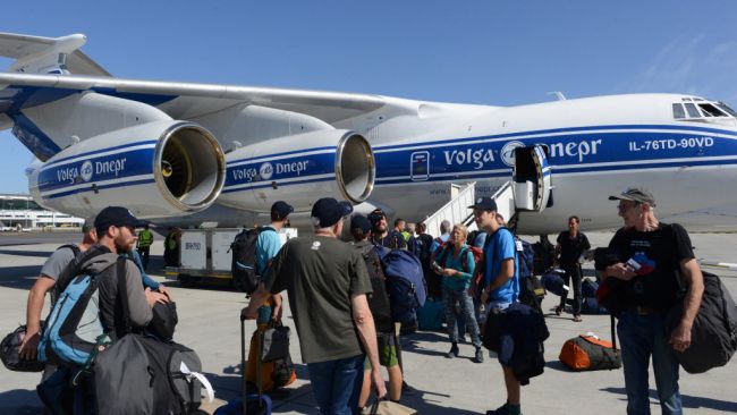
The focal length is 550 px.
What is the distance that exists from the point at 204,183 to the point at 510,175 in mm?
5679

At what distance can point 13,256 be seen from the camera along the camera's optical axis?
1934cm

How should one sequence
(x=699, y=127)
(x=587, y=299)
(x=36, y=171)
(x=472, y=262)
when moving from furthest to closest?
1. (x=36, y=171)
2. (x=699, y=127)
3. (x=587, y=299)
4. (x=472, y=262)

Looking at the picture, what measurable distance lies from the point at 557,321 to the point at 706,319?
14.0 feet

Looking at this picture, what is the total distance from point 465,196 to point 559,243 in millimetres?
2858

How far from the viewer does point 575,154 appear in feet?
32.4

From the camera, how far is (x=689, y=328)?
9.37ft

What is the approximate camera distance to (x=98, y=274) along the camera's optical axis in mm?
2637

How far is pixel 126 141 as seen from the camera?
9438 millimetres

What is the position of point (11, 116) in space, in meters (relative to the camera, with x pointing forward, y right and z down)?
(12.46, -8.02, -2.05)

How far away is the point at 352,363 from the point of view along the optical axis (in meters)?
2.80

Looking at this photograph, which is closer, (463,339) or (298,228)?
(463,339)

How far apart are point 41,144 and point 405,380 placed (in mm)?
11091

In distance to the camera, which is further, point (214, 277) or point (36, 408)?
point (214, 277)

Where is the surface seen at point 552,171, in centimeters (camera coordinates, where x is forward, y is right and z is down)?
(1008, 335, -65)

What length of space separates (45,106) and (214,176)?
14.6 feet

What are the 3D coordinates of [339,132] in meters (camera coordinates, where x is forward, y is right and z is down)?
(10.55, -0.55, -1.44)

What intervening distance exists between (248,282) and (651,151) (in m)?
7.38

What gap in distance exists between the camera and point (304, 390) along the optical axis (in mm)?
4406

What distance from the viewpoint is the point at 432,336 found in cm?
641

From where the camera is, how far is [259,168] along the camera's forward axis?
11.0 meters

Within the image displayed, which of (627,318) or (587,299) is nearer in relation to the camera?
(627,318)

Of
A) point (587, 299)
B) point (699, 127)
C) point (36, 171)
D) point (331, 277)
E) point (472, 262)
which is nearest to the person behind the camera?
point (331, 277)
